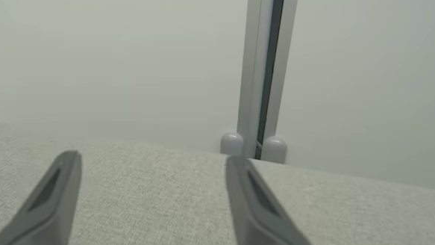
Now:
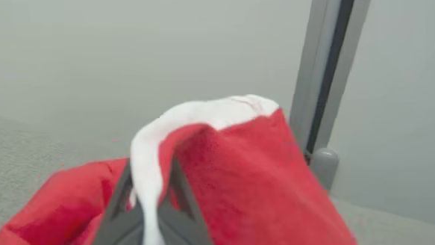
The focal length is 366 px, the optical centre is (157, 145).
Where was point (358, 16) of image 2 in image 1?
[289, 10]
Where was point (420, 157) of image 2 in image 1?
[357, 137]
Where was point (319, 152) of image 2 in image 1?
[268, 141]
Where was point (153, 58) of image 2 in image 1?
[110, 62]
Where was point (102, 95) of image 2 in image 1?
[64, 101]
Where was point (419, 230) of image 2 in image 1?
[343, 176]
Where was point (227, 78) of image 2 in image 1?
[180, 76]
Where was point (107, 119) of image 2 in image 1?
[70, 125]
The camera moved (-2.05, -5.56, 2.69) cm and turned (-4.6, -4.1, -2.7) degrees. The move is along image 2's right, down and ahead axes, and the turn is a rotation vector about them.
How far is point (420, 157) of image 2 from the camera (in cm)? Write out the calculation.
In image 1: (357, 137)
Lens distortion: too large to triangulate
Estimated depth ≈ 49.8 cm
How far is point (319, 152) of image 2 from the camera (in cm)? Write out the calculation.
In image 1: (268, 141)
Lens distortion: small
With the camera's turn undone = (268, 141) rotated by (4.6, 4.1, 2.7) degrees = (299, 117)
Shift in y = 117 − 152 = -35 px
Pixels from centre = 117 − 145 = -28 px
Depth = (focal length × move down − pixels from centre × move ahead) / shift = (366 × (-5.56) − (-28) × 2.69) / (-35) = (-2034.96 − (-75.32)) / (-35) = -1959.64 / (-35) = 56.0 cm
